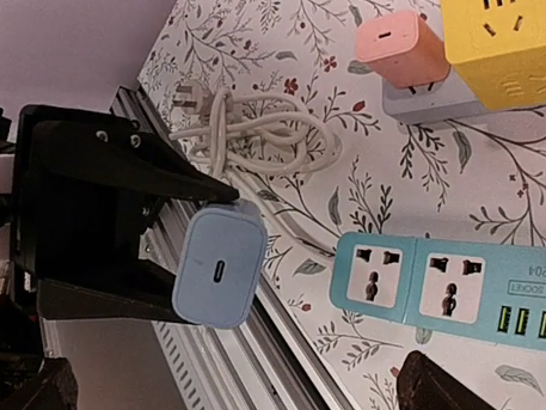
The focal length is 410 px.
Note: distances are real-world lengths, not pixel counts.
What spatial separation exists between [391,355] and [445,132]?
0.481 ft

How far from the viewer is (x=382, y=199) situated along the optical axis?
27.2cm

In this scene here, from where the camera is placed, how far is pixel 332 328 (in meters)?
0.282

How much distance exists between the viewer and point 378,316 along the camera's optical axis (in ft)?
0.744

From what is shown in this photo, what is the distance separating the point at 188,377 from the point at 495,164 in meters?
0.338

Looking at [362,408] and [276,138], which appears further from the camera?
[276,138]

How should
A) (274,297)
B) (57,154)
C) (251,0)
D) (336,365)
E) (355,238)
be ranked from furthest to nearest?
1. (251,0)
2. (274,297)
3. (336,365)
4. (355,238)
5. (57,154)

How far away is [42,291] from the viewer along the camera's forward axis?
152mm

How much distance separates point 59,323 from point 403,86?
2.502 ft

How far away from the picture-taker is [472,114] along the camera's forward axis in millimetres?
225

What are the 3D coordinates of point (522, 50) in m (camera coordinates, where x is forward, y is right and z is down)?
(0.136, 0.103, -0.059)

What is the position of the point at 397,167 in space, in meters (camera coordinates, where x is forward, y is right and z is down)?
(0.268, 0.085, -0.024)

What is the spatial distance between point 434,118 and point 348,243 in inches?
3.77

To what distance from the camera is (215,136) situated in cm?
34.8

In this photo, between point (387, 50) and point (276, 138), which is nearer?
point (387, 50)

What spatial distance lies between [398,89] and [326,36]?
0.121 metres

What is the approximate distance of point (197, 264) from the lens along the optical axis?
13.6 cm

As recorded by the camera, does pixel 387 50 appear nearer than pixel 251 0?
Yes

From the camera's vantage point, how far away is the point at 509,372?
0.623 ft

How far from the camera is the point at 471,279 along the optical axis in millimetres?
191

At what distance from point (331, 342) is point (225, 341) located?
0.120 meters

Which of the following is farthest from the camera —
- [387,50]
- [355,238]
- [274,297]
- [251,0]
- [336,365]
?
[251,0]

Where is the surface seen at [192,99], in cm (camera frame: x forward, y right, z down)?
(37.3, -7.5, -10.0)
